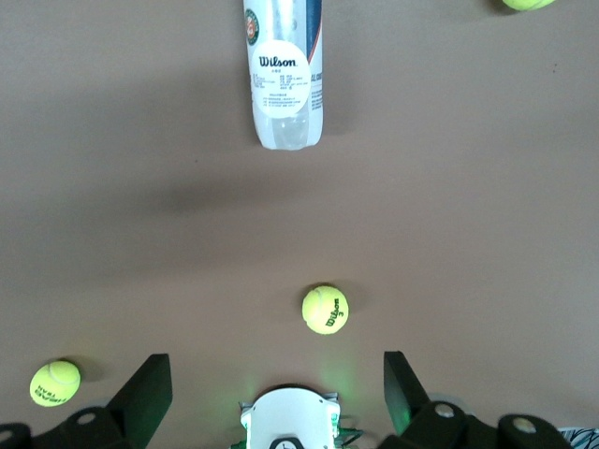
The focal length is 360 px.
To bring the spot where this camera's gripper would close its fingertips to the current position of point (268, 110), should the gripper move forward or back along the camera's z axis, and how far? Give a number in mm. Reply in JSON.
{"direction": "forward", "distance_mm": 193}

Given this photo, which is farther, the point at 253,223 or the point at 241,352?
the point at 241,352

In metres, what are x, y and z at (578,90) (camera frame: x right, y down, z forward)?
(0.328, -0.161, 0.425)

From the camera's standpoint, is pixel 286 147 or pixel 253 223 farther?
pixel 253 223

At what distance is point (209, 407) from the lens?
69.0 cm

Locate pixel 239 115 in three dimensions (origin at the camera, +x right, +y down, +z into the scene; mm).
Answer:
(-74, -130, 427)

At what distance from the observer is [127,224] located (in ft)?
1.610

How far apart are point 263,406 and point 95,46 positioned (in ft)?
1.955

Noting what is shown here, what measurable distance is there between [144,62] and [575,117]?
1.679 feet

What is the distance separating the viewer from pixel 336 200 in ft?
1.591

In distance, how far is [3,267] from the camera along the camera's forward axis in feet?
1.692

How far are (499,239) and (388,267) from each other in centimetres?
16.4

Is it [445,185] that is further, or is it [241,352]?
[241,352]

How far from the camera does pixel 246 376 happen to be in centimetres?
65.0

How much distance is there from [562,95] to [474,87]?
0.108 meters

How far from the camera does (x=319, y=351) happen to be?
24.59 inches

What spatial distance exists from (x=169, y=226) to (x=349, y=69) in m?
0.307

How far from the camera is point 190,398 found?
0.675 metres

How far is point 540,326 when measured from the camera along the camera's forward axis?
2.020 ft

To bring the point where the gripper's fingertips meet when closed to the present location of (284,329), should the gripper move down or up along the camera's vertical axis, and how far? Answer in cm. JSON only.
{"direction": "down", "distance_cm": 11.1}

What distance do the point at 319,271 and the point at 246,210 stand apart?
5.71 inches

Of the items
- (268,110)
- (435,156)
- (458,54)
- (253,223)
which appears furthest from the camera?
(253,223)

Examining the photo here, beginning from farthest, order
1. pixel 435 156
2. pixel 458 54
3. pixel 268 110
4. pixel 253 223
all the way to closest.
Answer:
pixel 253 223, pixel 435 156, pixel 458 54, pixel 268 110

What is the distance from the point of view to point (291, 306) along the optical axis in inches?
22.51

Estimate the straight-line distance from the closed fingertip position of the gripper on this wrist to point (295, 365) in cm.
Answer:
51.1

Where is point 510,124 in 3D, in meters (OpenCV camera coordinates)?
(0.258, -0.125, 0.443)

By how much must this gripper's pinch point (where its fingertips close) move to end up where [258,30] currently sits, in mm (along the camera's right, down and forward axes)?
(-28, -237, 161)
